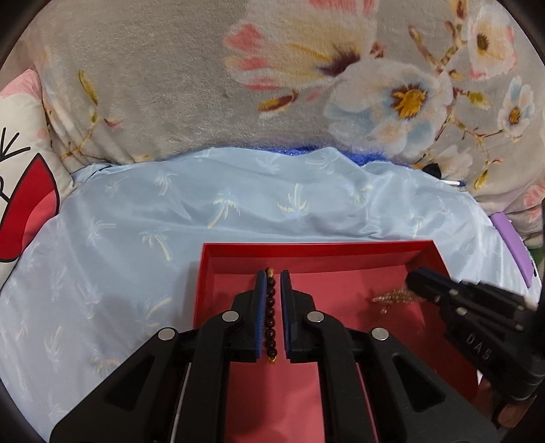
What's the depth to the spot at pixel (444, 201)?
around 275 mm
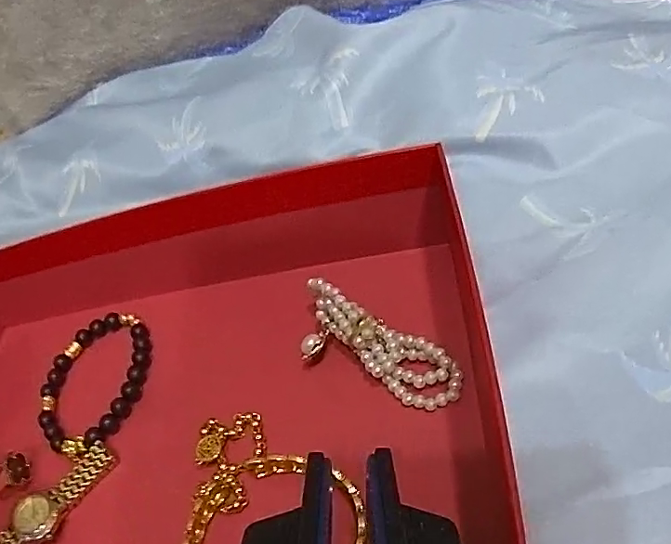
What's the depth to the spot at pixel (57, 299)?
around 260 mm
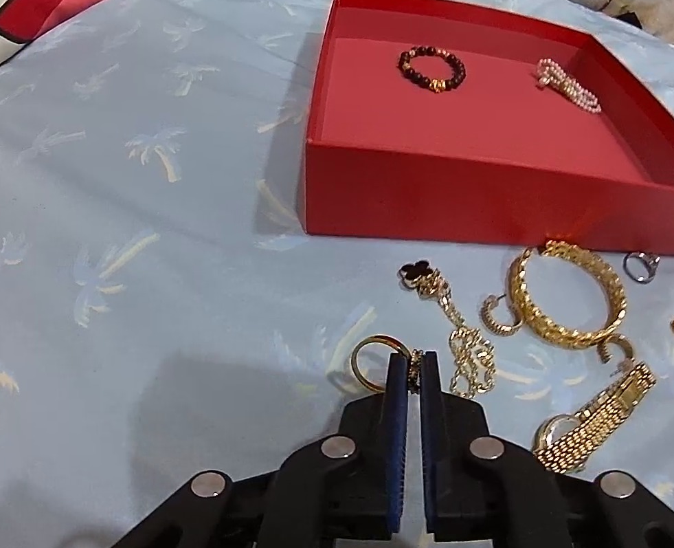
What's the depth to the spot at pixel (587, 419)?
around 132 mm
